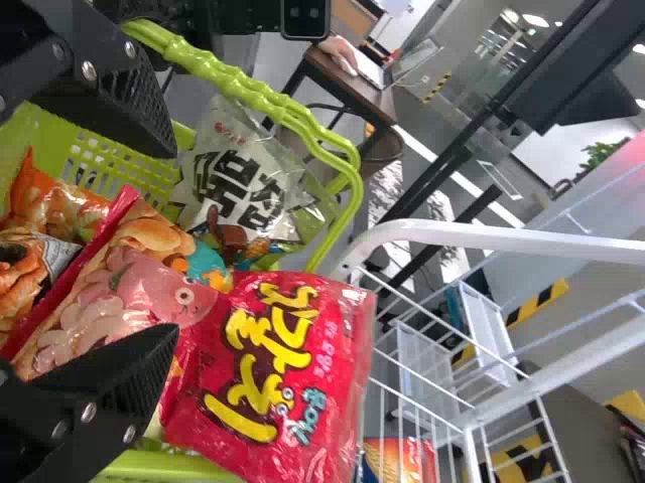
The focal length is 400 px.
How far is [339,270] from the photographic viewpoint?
358 mm

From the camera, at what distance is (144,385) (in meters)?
0.13

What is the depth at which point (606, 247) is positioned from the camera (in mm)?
317

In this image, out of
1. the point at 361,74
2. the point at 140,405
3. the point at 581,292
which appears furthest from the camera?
the point at 581,292

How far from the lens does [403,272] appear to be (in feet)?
7.24

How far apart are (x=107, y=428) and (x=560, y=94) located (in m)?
1.72

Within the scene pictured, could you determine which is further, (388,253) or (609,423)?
(388,253)

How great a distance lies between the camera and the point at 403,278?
221.9cm

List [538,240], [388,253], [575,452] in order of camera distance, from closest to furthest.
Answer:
[538,240]
[575,452]
[388,253]

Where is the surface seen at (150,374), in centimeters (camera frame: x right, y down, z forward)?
(-6.1, 4.7, 13.7)

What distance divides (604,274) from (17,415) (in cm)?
194.2

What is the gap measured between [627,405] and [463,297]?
0.71m

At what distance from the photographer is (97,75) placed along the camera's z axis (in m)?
0.11

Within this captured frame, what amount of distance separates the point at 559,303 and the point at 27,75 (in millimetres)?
2002

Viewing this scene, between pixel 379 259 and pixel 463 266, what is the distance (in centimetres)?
112.6

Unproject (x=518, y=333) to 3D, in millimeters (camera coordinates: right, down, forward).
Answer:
(906, 449, 1868)

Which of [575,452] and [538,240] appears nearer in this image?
[538,240]

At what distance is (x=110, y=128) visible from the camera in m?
0.14

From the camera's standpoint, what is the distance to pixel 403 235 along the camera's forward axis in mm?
334

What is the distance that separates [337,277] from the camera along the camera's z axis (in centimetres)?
36.1

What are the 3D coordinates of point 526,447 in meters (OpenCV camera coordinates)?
(0.757, 0.793, 1.492)

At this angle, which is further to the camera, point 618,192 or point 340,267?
point 618,192
